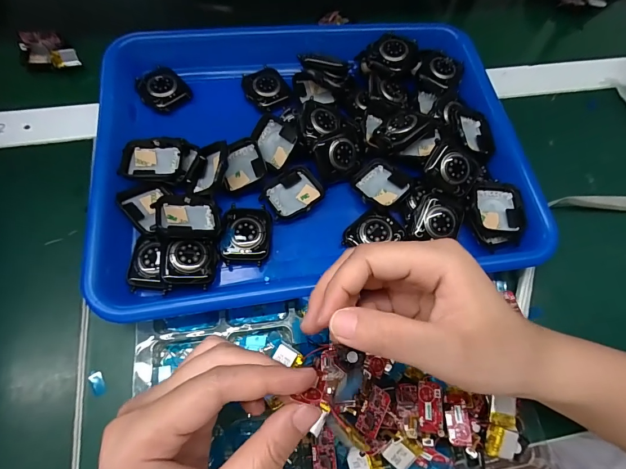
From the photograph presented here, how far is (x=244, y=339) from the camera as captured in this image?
9.71 inches

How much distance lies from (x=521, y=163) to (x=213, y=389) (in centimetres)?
27.5

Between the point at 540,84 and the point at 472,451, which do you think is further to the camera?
the point at 540,84

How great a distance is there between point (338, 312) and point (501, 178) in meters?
0.208

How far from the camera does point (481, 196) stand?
0.272 metres

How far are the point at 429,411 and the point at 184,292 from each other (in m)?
0.178

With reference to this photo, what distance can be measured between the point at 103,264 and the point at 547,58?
104.2 cm

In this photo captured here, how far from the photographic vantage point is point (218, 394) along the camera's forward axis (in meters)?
0.139

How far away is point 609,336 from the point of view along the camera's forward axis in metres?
0.279

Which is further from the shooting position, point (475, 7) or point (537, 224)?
point (475, 7)

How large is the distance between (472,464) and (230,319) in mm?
185

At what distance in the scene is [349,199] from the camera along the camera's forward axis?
0.274 m

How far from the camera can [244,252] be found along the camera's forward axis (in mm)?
244

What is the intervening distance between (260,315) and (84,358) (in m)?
0.123

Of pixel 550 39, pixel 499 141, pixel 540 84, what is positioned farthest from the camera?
pixel 550 39

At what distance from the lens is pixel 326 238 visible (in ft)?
0.872

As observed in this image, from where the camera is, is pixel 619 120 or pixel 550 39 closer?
pixel 619 120

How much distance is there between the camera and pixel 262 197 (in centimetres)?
26.4

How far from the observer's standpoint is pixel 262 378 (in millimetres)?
144

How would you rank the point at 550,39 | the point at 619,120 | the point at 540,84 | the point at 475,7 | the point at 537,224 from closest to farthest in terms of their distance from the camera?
the point at 537,224, the point at 619,120, the point at 540,84, the point at 550,39, the point at 475,7

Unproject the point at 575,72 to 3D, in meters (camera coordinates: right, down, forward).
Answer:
(0.289, -0.179, 0.376)

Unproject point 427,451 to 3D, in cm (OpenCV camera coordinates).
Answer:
(7.4, 14.0, 22.1)

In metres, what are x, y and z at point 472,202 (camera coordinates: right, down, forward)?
(0.123, -0.025, 0.263)
